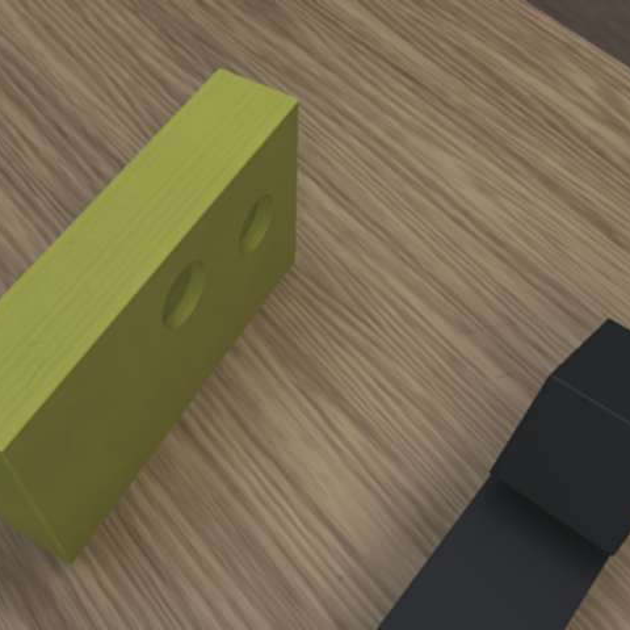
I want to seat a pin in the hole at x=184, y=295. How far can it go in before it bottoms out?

0.6 cm

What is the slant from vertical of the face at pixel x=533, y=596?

90 deg

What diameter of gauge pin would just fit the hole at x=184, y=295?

2.5 cm

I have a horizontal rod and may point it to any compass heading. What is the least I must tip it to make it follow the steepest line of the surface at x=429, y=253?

0 deg

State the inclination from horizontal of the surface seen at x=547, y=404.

55 deg

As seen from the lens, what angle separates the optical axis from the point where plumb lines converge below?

35 deg

